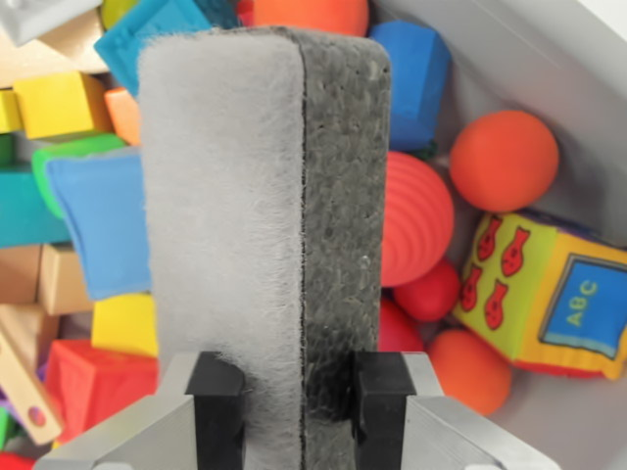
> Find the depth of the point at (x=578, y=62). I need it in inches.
around 8.6in
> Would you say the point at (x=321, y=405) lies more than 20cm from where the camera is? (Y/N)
N
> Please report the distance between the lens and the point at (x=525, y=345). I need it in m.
around 0.274m
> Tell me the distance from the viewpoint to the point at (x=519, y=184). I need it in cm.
around 28.6cm
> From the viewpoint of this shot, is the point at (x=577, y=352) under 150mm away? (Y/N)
N
